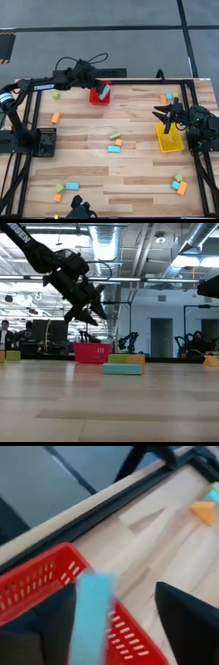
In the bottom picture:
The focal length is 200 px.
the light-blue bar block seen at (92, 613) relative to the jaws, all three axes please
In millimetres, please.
left 14 mm / down 44 mm / forward 40 mm

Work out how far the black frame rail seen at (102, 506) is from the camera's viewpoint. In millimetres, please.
283 mm

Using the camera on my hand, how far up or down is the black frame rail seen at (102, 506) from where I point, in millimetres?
up 28 mm

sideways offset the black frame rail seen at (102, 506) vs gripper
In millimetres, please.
left 4 mm

